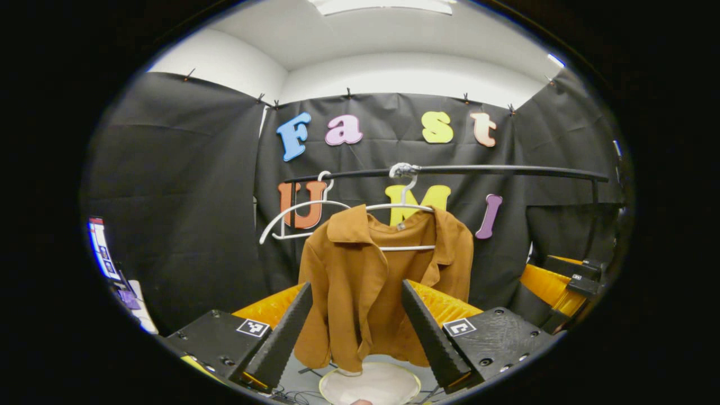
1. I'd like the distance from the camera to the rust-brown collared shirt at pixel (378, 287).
Maybe 28.2 centimeters.
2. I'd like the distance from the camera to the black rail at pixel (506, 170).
Maybe 22.3 centimeters.
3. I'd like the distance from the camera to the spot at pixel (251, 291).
Maybe 77.1 centimeters.
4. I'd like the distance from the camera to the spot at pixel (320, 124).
Maybe 99.2 centimeters.
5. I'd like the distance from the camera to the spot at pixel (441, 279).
Maybe 28.8 centimeters.
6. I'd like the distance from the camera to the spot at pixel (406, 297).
Maybe 12.7 centimeters.
